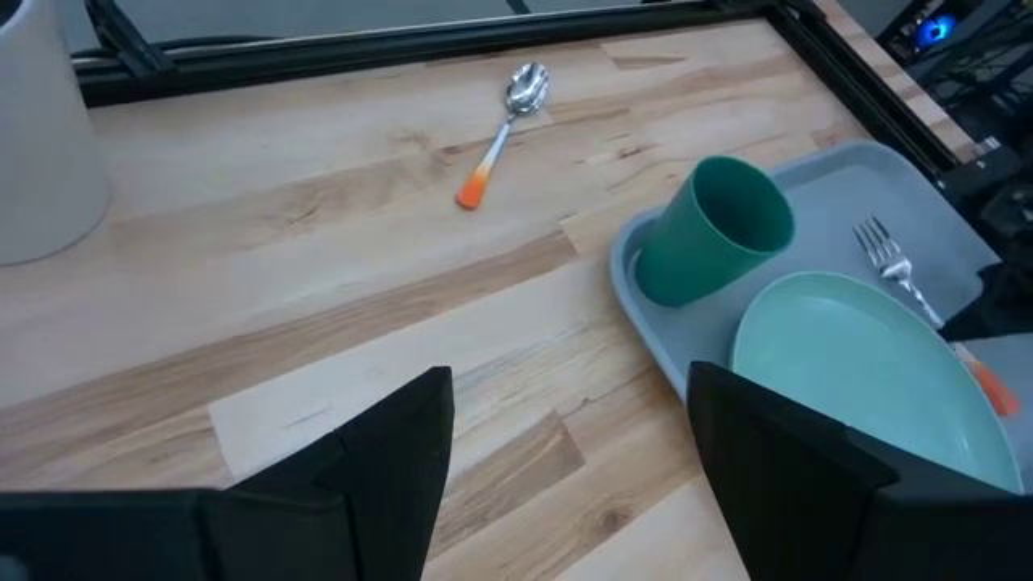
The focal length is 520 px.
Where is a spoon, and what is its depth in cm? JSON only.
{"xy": [528, 86], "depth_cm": 46.2}
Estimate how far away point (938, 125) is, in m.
0.69
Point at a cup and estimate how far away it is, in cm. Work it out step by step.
Pixel: (701, 255)
Edges: (635, 271), (776, 185)
Size in pixels = sqrt((776 - 635)^2 + (271 - 185)^2) = 165 px
Actual size: about 11.3 cm
Distance = focal length * actual size / size in pixels = 520 * 11.3 / 165 = 35.6 cm
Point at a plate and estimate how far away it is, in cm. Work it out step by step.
Pixel: (833, 347)
Edges: (749, 306), (996, 417)
Size in pixels = sqrt((996 - 749)^2 + (417 - 306)^2) = 271 px
Actual size: about 21.7 cm
Distance = focal length * actual size / size in pixels = 520 * 21.7 / 271 = 41.6 cm
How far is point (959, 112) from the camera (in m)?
2.31
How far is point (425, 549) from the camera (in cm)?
8.7
